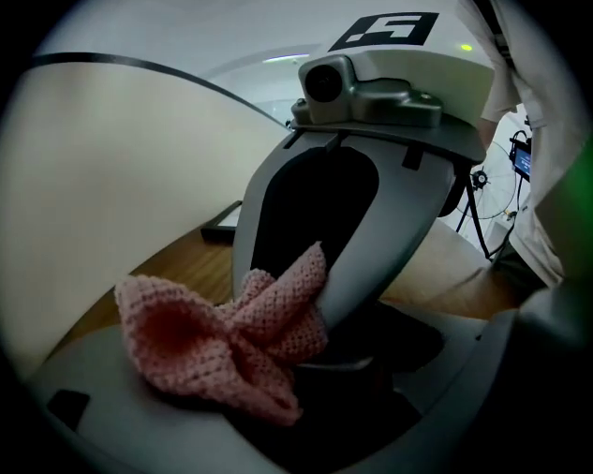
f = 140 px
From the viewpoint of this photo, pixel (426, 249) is 0.198 metres away.
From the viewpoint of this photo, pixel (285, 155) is 0.094 metres away.
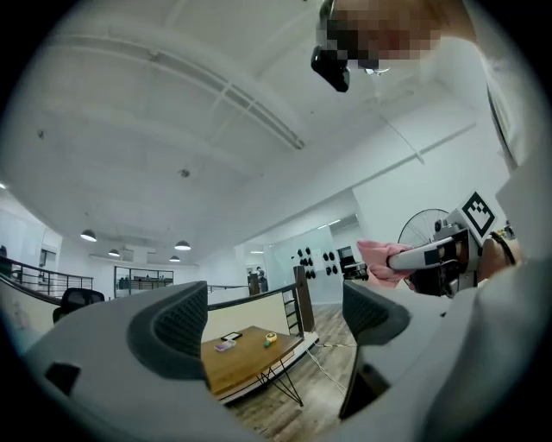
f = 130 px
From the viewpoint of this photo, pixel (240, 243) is 3.623 metres away.
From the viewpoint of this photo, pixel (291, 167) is 2.440 metres away.
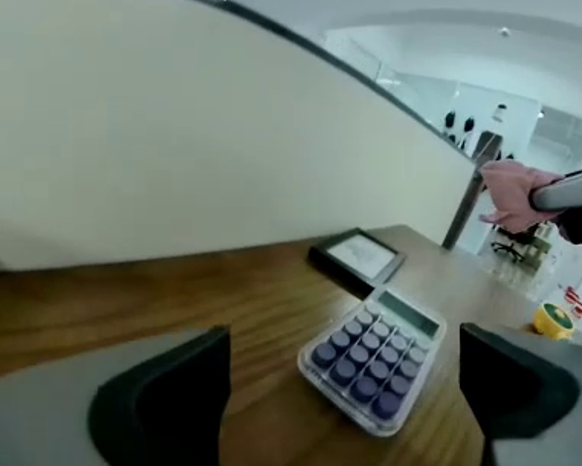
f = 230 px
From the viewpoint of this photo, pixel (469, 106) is 2.338 metres away.
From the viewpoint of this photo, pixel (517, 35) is 1.403 metres away.
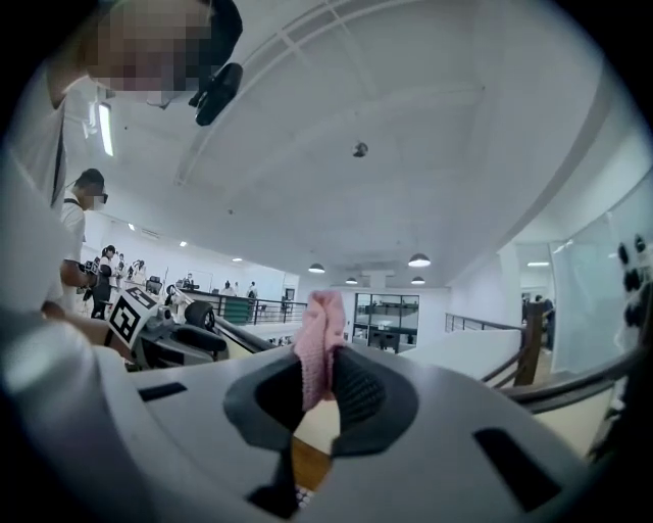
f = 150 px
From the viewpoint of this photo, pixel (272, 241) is 4.485 metres away.
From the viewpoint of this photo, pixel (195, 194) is 2.809 metres away.
